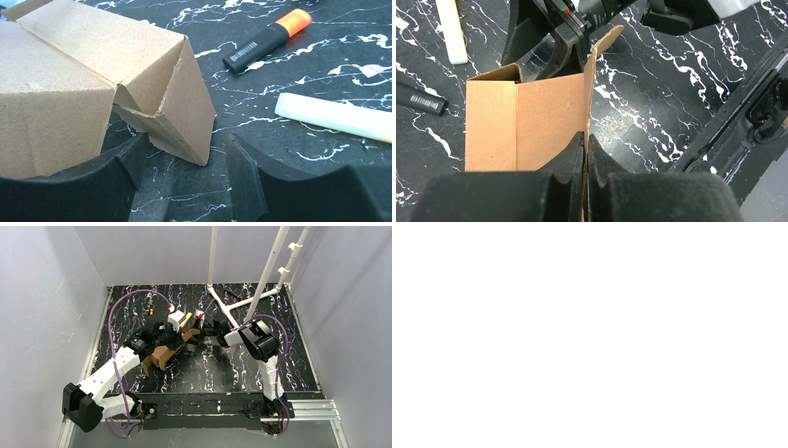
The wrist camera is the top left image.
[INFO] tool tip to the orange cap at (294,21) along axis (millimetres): 133
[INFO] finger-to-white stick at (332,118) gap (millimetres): 120
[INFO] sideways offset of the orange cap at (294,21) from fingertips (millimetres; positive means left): -118
